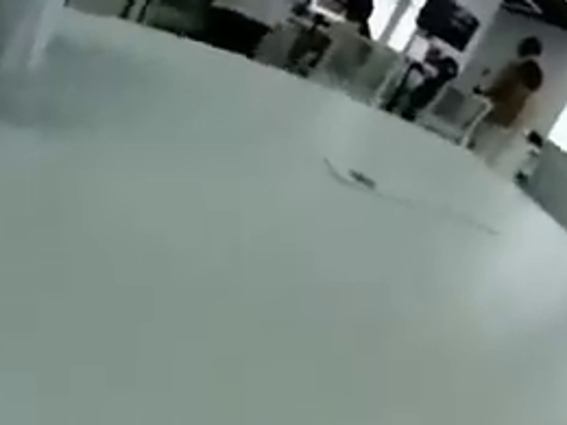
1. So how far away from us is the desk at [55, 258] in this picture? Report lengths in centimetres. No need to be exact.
23 centimetres
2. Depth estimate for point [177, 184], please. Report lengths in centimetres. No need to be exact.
36 centimetres
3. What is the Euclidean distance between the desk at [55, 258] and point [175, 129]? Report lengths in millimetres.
252 millimetres
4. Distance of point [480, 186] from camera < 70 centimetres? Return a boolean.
false
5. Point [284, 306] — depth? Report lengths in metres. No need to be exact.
0.28 metres
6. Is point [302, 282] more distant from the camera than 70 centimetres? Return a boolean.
false
